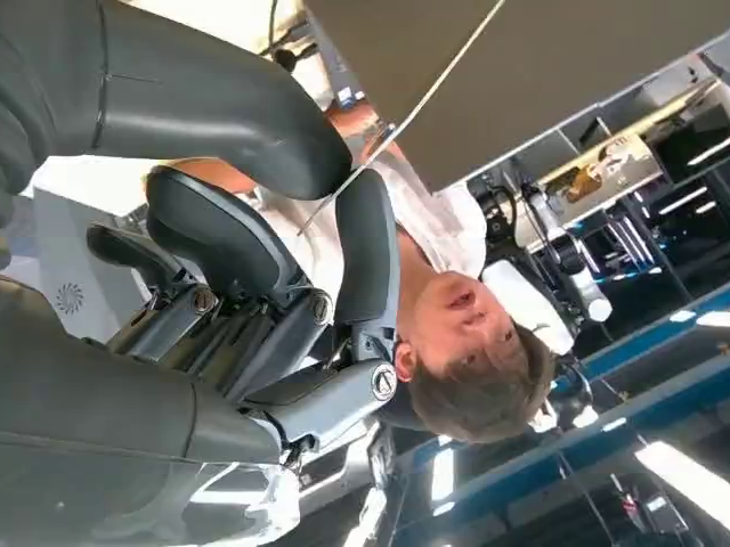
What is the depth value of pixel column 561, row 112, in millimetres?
343mm.

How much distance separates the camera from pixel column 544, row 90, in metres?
0.349m.

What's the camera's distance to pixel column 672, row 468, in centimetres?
269.9cm.

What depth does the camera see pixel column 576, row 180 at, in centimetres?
269.8cm.

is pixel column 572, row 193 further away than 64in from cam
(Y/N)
Y.

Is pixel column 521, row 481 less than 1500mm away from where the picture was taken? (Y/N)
N.

